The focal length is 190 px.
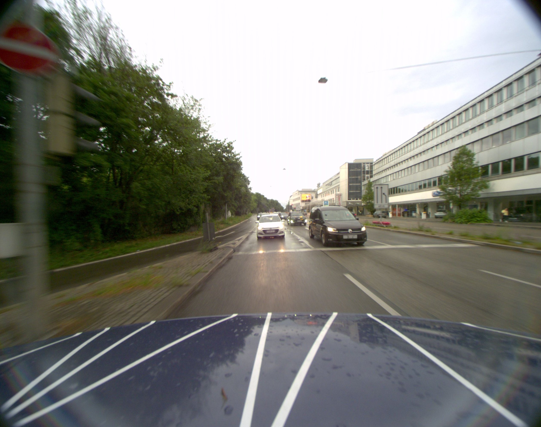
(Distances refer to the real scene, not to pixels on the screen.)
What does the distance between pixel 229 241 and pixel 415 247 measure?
9994 millimetres

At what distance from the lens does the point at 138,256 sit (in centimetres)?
981

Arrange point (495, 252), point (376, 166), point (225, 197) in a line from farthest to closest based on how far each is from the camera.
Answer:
point (376, 166) > point (225, 197) > point (495, 252)

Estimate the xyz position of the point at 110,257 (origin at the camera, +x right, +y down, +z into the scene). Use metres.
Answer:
(-7.52, 2.06, 9.09)

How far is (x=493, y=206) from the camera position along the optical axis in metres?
27.2

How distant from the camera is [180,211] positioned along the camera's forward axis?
656 inches

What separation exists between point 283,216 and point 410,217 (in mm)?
26602

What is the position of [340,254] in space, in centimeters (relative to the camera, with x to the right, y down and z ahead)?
(259, 153, 723)

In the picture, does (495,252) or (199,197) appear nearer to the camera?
(495,252)

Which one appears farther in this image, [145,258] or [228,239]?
[228,239]

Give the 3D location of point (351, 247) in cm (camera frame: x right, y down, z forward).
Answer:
(348, 147, 837)

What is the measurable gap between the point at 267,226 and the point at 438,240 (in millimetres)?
8747

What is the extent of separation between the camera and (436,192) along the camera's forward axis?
107 ft

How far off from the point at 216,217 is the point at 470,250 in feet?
99.3

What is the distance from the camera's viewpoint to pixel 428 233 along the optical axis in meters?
11.3

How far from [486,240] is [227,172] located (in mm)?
20272

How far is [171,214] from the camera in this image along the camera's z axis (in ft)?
53.9

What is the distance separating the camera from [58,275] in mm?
6944

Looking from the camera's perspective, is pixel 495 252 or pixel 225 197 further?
pixel 225 197

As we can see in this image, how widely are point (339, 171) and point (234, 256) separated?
80710 mm

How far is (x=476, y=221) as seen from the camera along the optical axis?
2213 centimetres

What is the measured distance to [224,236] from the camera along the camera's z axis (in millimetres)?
16040

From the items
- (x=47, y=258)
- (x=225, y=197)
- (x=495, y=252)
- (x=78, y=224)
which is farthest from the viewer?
(x=225, y=197)
